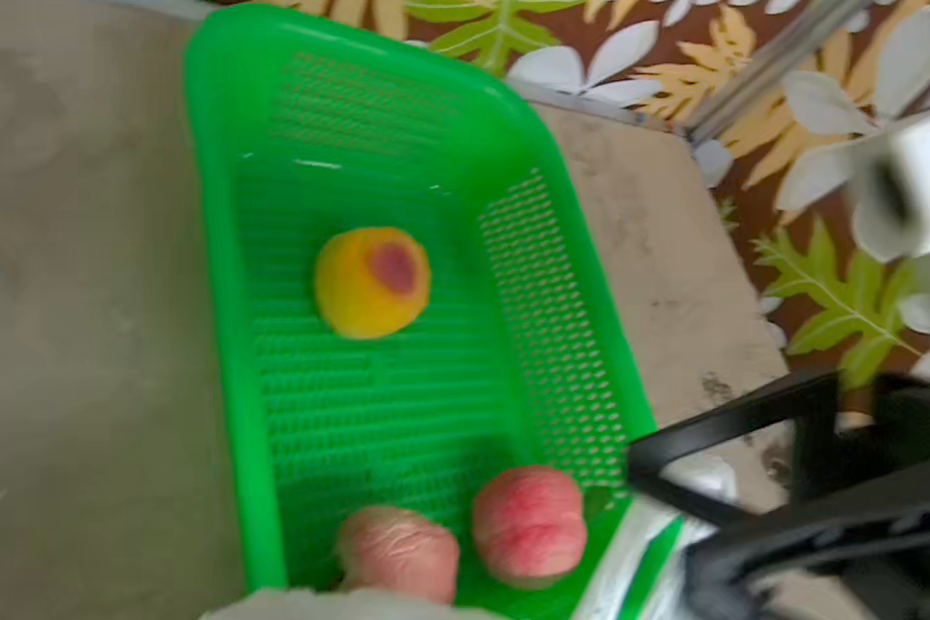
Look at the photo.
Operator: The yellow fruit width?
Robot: 0.069 meters
